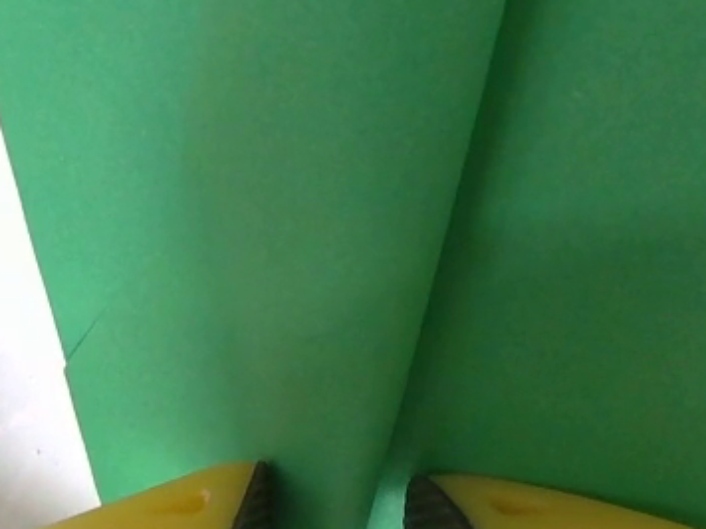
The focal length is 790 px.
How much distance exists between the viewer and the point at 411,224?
0.236ft

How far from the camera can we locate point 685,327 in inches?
2.77

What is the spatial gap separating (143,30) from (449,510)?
61 millimetres

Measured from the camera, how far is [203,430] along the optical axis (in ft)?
0.34

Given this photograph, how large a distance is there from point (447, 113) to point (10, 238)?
0.07 metres

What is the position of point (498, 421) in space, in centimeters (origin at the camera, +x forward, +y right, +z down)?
(8.3, 1.5, 1.6)

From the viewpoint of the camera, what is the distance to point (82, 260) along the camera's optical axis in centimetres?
10.5

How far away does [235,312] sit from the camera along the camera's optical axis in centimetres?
8.6

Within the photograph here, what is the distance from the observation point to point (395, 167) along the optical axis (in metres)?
0.07

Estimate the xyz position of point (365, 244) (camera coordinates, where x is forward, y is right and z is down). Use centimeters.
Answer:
(7.3, 0.1, -0.2)

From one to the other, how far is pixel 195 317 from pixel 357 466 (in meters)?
0.03

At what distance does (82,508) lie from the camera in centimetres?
12.8

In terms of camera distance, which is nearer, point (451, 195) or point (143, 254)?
point (451, 195)

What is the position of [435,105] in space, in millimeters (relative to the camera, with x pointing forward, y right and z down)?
(66, 7, -14)

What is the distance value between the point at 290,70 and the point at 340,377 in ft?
0.10

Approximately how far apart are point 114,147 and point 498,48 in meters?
0.05

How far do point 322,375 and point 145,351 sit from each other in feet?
0.11

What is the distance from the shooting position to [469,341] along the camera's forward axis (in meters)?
0.08

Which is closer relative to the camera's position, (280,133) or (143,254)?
(280,133)

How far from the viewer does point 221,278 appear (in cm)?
8.5
